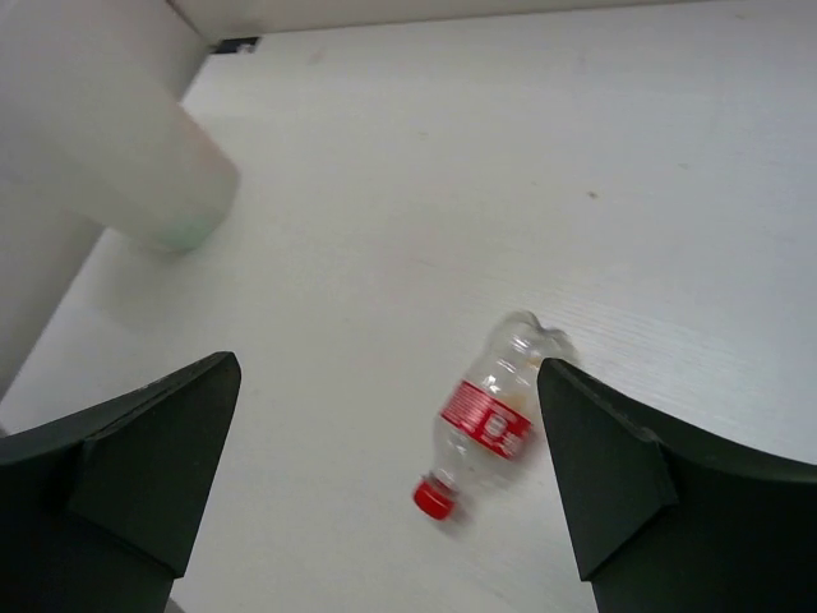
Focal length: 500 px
the red-labelled bottle sideways correction (centimeters):
right: 5.6
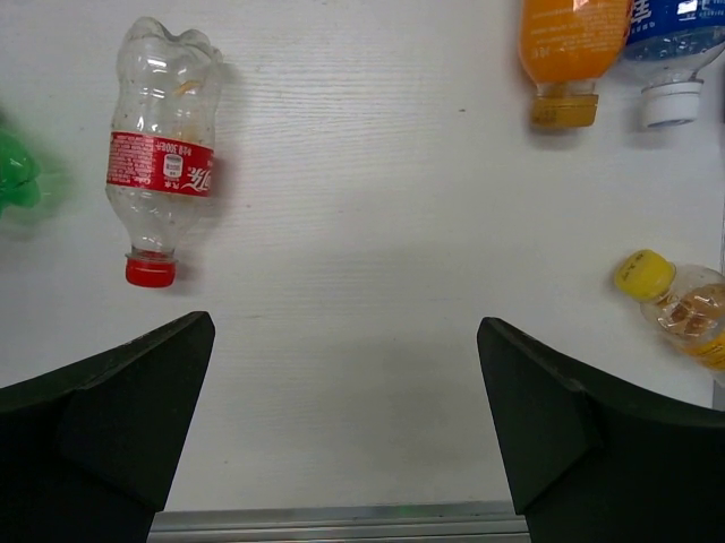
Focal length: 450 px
the red-labelled bottle at <170, 79> sideways correction (centimeters):
left: 11.0
